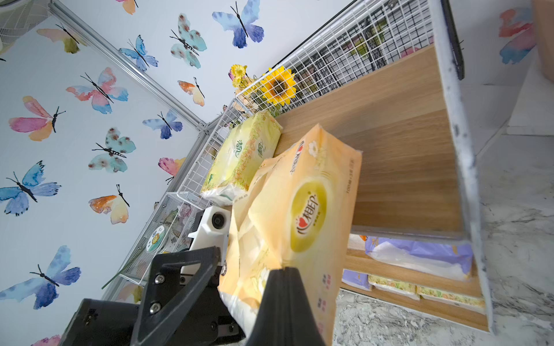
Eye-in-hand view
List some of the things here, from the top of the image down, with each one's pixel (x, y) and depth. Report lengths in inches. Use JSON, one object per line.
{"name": "yellow flower", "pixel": [238, 71], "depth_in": 15.6}
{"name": "yellow flower", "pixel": [278, 87], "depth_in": 16.0}
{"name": "yellow green tissue pack", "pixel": [255, 140], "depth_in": 10.1}
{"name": "yellow green tissue pack", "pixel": [297, 210], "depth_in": 4.2}
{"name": "white wire basket", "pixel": [177, 215], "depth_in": 26.3}

